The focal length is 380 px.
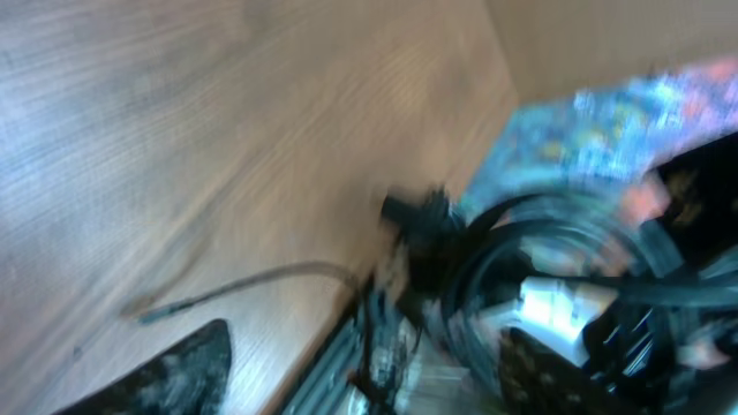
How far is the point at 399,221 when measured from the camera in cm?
49.8

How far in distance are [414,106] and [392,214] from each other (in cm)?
17.3

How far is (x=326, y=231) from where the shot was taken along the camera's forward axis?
0.424 meters

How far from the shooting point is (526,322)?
358 mm

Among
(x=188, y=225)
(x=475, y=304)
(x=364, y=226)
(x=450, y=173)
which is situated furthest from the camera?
(x=450, y=173)

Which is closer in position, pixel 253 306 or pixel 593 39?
pixel 253 306

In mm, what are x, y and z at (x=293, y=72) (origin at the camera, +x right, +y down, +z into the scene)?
(-83, -147, 405)

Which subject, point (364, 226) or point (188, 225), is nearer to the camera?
point (188, 225)

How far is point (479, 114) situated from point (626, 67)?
0.949ft

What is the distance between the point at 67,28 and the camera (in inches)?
10.54

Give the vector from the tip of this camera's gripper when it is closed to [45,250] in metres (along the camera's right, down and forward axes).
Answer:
(-0.220, -0.005, 0.157)

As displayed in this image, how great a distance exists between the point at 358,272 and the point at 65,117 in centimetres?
31.2

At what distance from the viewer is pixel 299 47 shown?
1.351 ft

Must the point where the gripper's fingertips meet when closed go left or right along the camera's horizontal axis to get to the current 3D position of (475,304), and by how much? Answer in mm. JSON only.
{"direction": "right", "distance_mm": 99}

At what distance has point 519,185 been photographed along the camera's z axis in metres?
0.997

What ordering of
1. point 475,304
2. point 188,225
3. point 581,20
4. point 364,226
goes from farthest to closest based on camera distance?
point 581,20, point 364,226, point 475,304, point 188,225

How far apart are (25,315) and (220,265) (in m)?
0.132

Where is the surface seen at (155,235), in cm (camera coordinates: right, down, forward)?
(-17.4, 2.2, 30.1)

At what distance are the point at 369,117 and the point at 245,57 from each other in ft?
0.568

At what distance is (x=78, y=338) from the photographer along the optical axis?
0.262 m

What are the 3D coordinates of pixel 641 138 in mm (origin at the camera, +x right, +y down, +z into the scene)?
(555, -141, 759)

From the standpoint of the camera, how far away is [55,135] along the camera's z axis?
0.851 ft

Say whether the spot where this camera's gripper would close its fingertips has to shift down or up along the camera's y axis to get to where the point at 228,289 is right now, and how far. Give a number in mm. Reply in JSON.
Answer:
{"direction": "down", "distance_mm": 41}

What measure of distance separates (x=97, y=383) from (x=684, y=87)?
927 millimetres

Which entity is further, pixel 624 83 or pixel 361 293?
pixel 624 83

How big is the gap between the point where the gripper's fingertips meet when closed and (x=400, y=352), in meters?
0.384

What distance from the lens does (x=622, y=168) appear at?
32.30 inches
